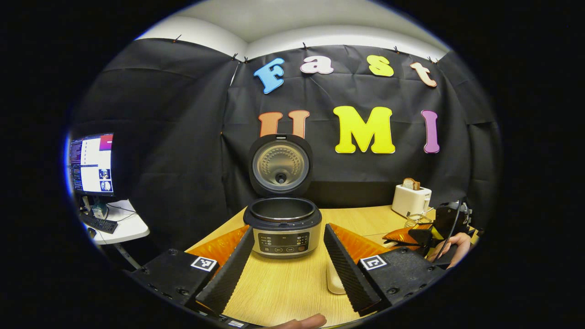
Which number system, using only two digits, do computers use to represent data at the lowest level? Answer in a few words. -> The binary system
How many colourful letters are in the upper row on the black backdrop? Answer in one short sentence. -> There are four letters in the upper row.
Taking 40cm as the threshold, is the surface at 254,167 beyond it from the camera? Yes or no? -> Yes
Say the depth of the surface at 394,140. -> 59.4cm
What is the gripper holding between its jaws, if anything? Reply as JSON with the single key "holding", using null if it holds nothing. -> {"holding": null}
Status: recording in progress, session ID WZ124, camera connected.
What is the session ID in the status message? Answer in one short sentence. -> The session ID is WZ124.
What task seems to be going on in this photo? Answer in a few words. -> Using an open rice cooker
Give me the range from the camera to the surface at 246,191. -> 88.8cm
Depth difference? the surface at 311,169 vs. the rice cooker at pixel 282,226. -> 18.3cm
